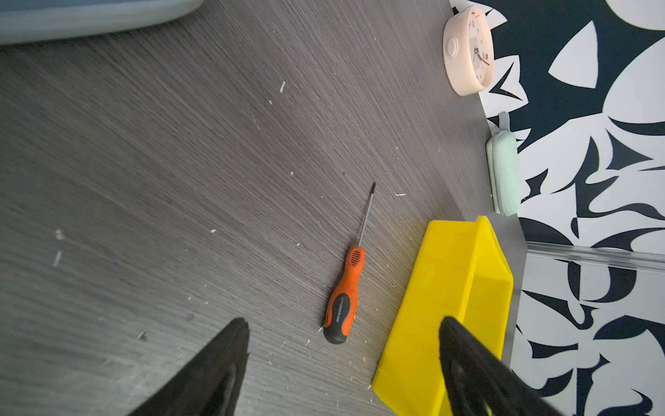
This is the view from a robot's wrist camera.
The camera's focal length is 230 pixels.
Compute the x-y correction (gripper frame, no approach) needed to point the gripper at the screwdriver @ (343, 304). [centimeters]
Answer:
The in-plane displacement from the gripper axis to the screwdriver @ (343, 304) amounts to 0.7 centimeters right and 8.7 centimeters down.
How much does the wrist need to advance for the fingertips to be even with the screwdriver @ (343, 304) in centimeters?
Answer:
Moving straight along its axis, the tool tip reaches the level of the screwdriver @ (343, 304) after 9.1 centimeters.
